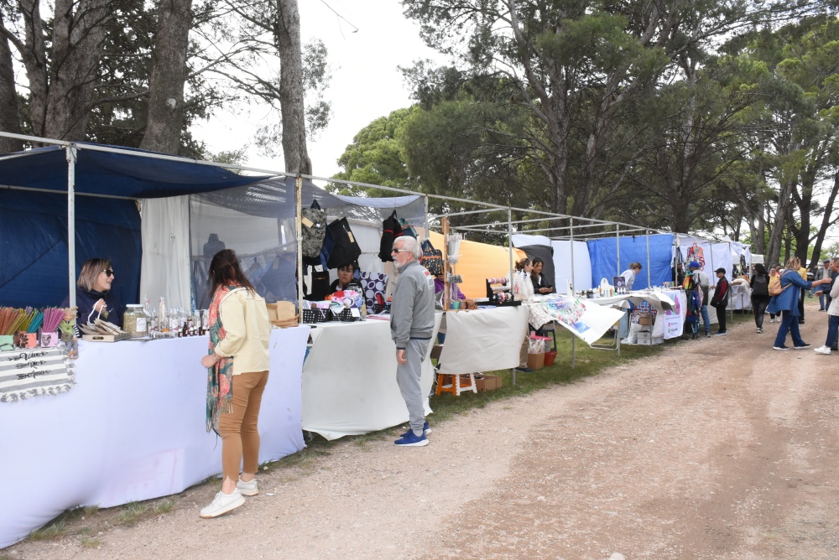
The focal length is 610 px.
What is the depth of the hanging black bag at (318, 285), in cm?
546.5
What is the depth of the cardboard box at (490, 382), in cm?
626.6
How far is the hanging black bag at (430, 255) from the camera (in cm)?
569.5
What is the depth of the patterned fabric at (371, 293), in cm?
578.1
